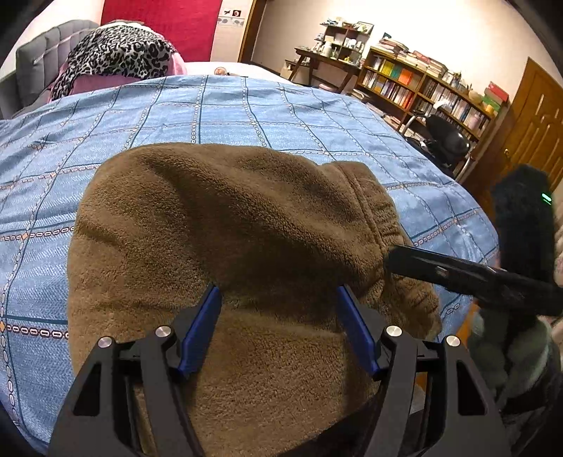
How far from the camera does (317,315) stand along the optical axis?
127 millimetres

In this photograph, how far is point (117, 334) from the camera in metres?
0.083

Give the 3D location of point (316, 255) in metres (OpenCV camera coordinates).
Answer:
(0.022, 0.014, 0.128)

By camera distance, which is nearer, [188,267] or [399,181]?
[188,267]

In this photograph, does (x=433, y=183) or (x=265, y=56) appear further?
(x=265, y=56)

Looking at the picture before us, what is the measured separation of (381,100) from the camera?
2.004m

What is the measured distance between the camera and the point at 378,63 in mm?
1809

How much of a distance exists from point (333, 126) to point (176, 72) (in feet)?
2.622

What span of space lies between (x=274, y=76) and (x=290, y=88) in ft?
5.011

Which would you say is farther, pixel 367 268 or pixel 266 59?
pixel 266 59

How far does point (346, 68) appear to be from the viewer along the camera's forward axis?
1.997 metres

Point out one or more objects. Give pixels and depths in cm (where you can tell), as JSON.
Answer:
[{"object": "leopard-print cloth", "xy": [116, 56]}, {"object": "wooden door", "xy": [535, 123]}, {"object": "bookcase", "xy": [422, 88], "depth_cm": 147.1}, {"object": "black chair", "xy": [447, 140], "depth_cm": 122.1}, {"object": "grey headboard", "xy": [42, 59]}, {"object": "elastic waistband", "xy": [383, 218], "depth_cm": 15.4}]

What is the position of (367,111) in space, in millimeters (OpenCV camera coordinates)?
(364, -497, 742)

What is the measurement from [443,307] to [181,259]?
0.343 meters

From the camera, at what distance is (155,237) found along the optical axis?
0.383ft

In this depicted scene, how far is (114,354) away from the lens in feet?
0.170

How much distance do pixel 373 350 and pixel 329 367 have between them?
49 millimetres

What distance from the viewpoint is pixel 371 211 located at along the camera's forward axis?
0.153m
